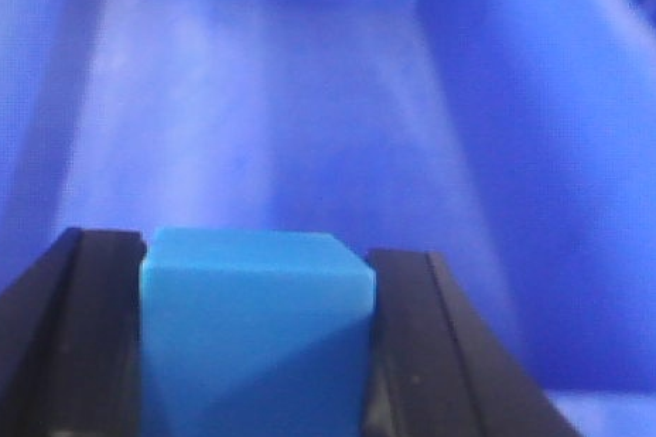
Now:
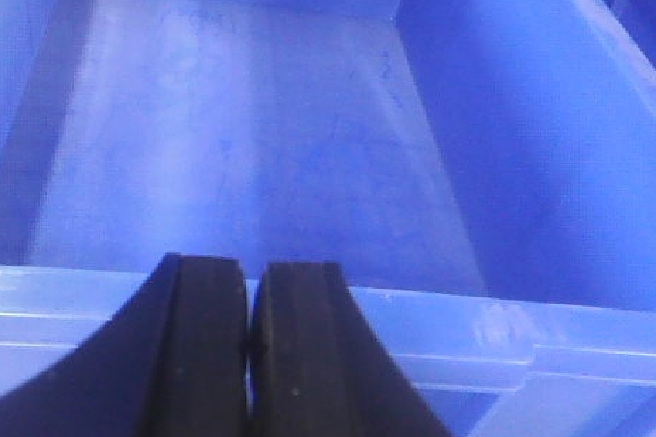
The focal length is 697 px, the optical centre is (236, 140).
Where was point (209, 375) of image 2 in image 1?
on the gripper
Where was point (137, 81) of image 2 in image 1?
[148, 94]
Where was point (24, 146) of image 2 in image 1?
[34, 172]
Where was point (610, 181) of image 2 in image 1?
[645, 207]
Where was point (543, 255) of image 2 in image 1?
[575, 278]
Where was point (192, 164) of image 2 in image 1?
[206, 183]
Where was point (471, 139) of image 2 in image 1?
[497, 146]
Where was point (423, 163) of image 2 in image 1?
[447, 170]
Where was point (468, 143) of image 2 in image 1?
[494, 150]
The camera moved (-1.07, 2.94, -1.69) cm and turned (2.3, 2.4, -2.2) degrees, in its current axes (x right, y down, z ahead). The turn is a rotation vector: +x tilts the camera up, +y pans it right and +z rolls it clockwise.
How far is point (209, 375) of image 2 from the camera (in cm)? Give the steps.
Match in image 1: it moves with the camera, so can't triangulate
Depth by eye ≈ 8.6 cm
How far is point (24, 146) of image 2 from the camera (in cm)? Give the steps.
Match in image 1: (34, 172)
Lens distortion: small
Corrected for the turn = (34, 172) rotated by (-2.3, -2.4, 2.2) degrees = (0, 192)
Disparity in y = 192 - 146 = 46 px
Pixels from centre = 192 - 140 = 52 px
Depth = (focal length * move down - pixels from centre * move ahead) / disparity = (697 * 2.94 - 52 * (-1.69)) / 46 = (2049.18 - (-87.88)) / 46 = 2137.06 / 46 = 46.5 cm
